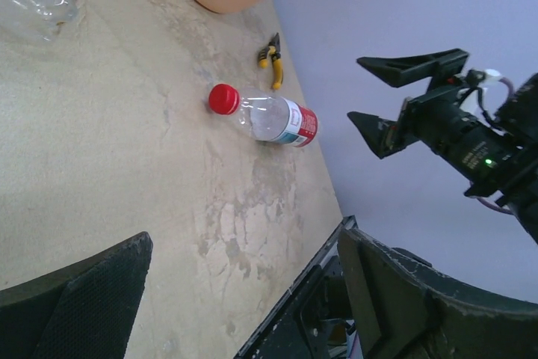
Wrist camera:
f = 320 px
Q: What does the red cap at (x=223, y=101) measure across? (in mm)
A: I'd put it at 33mm.
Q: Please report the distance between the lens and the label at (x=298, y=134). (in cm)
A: It's 45.1cm away.
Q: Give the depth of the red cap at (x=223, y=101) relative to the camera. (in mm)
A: The red cap at (x=223, y=101) sits about 345mm away.
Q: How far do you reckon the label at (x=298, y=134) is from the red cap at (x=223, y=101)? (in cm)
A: About 14.1cm apart.
